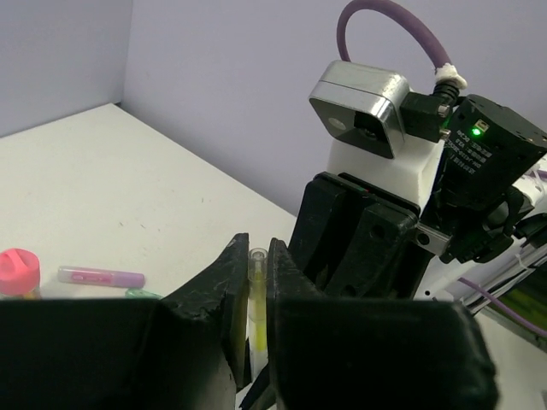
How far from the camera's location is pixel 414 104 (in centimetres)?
14.1

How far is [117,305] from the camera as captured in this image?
3.3 cm

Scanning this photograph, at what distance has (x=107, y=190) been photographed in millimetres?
635

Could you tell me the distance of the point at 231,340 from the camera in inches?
2.66

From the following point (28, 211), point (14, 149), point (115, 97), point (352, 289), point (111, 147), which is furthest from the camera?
point (115, 97)

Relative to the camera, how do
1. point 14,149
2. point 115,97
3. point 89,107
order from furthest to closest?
point 115,97
point 89,107
point 14,149

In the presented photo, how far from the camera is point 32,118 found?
67.2 cm

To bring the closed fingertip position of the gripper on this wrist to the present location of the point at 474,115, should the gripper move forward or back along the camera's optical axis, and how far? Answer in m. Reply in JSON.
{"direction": "forward", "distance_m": 0.044}

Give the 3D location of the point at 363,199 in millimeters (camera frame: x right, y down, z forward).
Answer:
(45, -4, 169)

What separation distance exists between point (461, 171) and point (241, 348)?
18.0 centimetres

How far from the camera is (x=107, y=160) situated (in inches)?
27.25

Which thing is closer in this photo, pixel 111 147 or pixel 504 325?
pixel 111 147

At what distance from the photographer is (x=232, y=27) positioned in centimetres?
68.1

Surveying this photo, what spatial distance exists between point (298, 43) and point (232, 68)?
0.156 m

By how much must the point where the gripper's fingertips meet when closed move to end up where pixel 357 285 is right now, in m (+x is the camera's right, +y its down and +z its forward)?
(0.046, 0.021, 0.011)

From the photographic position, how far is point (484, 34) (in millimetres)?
538

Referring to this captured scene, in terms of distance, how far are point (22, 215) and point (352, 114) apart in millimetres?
584

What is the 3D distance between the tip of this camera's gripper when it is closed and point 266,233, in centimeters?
57.2

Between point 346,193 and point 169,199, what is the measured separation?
0.565m

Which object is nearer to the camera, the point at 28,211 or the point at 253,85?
the point at 28,211

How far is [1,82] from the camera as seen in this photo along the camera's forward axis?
22.84 inches

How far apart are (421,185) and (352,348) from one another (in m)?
0.148

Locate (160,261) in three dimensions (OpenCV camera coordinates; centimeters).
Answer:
(-19.2, 9.1, 56.9)

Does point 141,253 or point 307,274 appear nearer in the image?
point 307,274

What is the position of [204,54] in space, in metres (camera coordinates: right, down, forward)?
(-0.151, -0.337, 0.731)

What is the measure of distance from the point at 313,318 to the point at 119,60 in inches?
36.10

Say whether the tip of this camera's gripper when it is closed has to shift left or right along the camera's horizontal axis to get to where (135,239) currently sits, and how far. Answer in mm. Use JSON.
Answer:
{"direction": "left", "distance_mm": 234}
